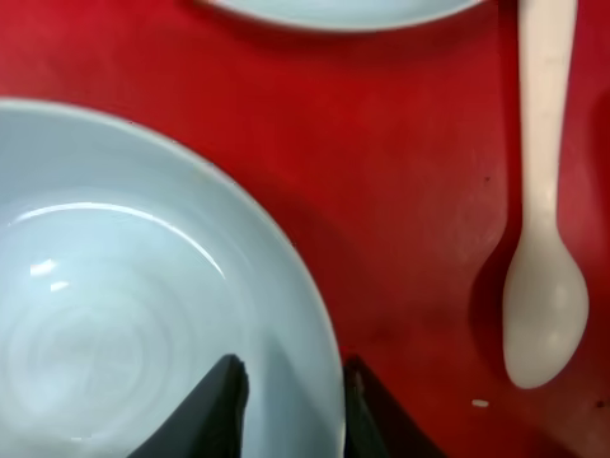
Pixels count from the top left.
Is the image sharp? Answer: No, it's somewhat blurry
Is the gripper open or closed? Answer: The gripper is open, with a gap between its two fingers.
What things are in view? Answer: A pale blue dish, part of another pale dish, a cream spoon and dark gripper fingers are on or above a red surface.
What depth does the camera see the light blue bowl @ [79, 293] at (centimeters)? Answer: 11.1
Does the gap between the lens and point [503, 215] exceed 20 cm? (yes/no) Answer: no
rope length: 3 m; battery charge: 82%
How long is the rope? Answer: 3 m
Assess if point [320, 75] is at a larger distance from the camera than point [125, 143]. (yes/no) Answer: yes
